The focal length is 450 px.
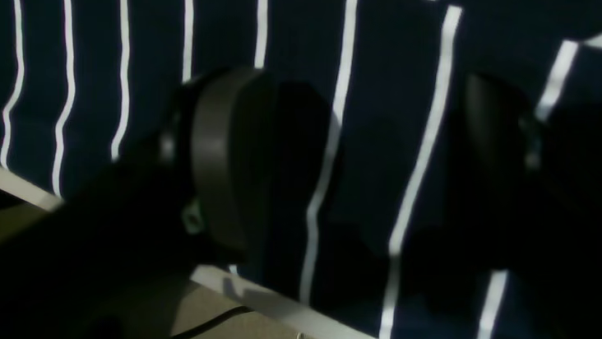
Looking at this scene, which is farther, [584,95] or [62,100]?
[62,100]

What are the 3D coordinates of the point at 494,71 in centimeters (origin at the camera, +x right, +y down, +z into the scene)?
(4.3, -2.2, 9.4)

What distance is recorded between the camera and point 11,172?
20.7 cm

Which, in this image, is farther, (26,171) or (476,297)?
(26,171)

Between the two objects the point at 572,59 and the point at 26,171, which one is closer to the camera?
the point at 572,59

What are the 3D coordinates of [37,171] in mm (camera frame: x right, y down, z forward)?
(-104, 0, 196)

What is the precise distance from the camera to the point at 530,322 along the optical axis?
114mm

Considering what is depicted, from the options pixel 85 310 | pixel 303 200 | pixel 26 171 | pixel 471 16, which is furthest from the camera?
pixel 26 171

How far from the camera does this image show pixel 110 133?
173 mm

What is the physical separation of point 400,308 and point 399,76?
0.069 metres

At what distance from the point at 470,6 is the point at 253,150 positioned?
5.9cm

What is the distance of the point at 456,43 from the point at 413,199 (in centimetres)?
4.3

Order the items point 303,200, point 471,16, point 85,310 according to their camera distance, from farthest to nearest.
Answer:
point 303,200 → point 471,16 → point 85,310

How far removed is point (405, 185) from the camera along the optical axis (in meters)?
0.121

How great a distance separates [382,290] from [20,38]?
0.163 m

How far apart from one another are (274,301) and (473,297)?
71 mm

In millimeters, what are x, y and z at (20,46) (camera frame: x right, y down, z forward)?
(-106, -48, 185)

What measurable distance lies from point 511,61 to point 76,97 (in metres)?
0.155

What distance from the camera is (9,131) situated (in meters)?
0.200

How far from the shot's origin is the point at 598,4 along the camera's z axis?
8.4 cm

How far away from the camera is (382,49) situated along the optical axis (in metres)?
0.111

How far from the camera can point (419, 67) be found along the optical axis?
107 millimetres

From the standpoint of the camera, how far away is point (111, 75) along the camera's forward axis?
165 mm
